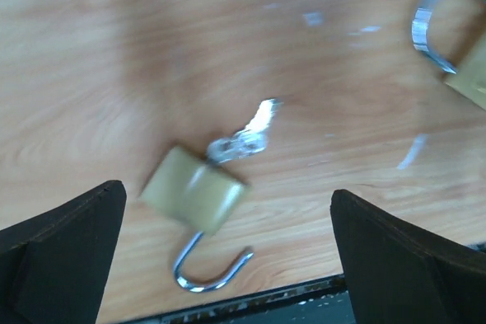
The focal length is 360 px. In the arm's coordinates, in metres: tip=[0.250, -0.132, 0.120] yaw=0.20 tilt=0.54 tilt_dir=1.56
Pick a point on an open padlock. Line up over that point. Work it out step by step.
Open padlock: pixel (196, 197)
Spot straight below the gripper: (209, 123)
Gap right in the image ≈ -0.011 m
Gap up in the image ≈ -0.052 m
Image right, in the arm's axes = (cos(yaw), sin(yaw)) = (cos(0.20), sin(0.20)) = (0.980, 0.199)
Image up, in the arm's axes = (-sin(yaw), cos(yaw)) = (-0.199, 0.980)
Move = gap right × image right + gap up × image up = -0.011 × (0.980, 0.199) + (-0.052) × (-0.199, 0.980) = (0.000, -0.053) m
New position = tip + move = (0.250, -0.132) + (0.000, -0.053) = (0.250, -0.185) m
Distance to move = √(0.000² + (-0.053)²) = 0.053 m
Lined up already (within 0.02 m)? 0.053 ≥ 0.02, so no
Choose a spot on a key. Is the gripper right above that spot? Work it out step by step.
Key: pixel (245, 137)
Spot straight below the gripper: (209, 123)
Gap right in the image ≈ 0.025 m
Gap up in the image ≈ -0.011 m
Image right, in the arm's axes = (cos(yaw), sin(yaw)) = (cos(0.20), sin(0.20)) = (0.980, 0.199)
Image up, in the arm's axes = (-sin(yaw), cos(yaw)) = (-0.199, 0.980)
Move = gap right × image right + gap up × image up = 0.025 × (0.980, 0.199) + (-0.011) × (-0.199, 0.980) = (0.027, -0.006) m
New position = tip + move = (0.250, -0.132) + (0.027, -0.006) = (0.277, -0.138) m
Distance to move = √(0.027² + (-0.006)²) = 0.028 m
Lined up (within 0.02 m)? 0.028 ≥ 0.02, so no
